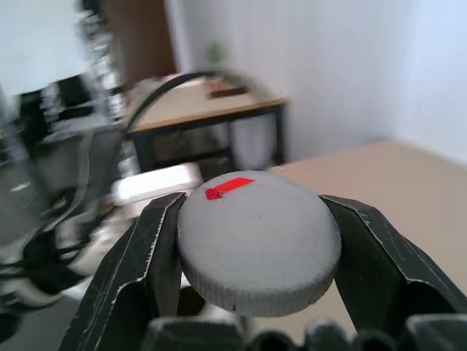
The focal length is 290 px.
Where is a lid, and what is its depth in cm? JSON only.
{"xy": [263, 248], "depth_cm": 7.5}
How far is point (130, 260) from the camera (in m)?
0.063
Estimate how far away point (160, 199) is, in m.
0.090
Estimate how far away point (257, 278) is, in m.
0.069
